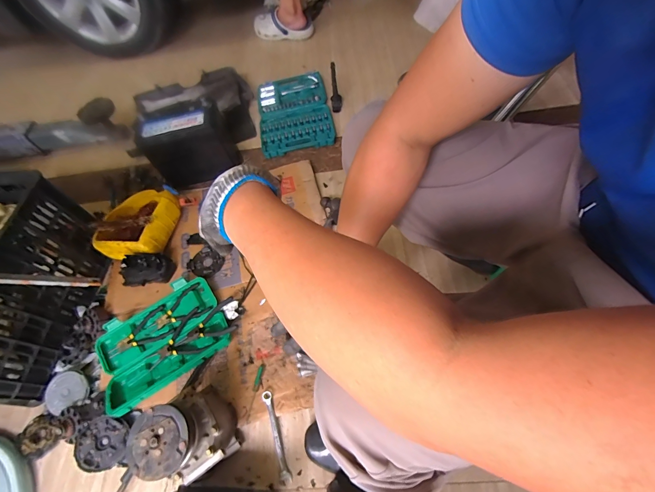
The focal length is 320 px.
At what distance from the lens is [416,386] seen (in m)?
0.153

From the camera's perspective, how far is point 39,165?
1147 mm

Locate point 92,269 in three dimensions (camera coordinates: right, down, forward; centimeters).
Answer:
(-66.3, 6.7, 88.9)

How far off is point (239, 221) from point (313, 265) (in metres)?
0.097

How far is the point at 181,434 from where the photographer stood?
505 mm

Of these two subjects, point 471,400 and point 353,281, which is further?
point 353,281

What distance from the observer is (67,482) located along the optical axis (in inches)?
26.30

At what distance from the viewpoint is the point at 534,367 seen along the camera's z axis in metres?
0.133

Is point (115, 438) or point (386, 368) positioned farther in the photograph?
point (115, 438)

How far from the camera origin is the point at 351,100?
4.021ft

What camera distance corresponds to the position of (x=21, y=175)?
0.727m

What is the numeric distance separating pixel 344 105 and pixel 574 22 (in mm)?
1063

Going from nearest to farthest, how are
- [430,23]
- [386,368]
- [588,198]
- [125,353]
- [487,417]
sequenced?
[487,417], [386,368], [588,198], [430,23], [125,353]

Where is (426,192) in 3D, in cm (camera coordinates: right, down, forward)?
(14.8, -8.0, 47.1)

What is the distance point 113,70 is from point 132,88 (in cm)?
11.0

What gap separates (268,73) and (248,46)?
1.056 ft

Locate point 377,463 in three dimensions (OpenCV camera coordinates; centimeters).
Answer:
(3.8, 16.6, 24.1)

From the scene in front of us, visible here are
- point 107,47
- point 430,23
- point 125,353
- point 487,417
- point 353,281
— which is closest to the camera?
point 487,417

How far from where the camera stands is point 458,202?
18.08 inches

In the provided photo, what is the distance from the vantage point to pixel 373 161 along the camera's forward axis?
397 mm

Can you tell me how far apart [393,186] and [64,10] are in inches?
65.45

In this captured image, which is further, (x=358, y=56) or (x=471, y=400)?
(x=358, y=56)

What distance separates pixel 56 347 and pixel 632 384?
103.6 cm
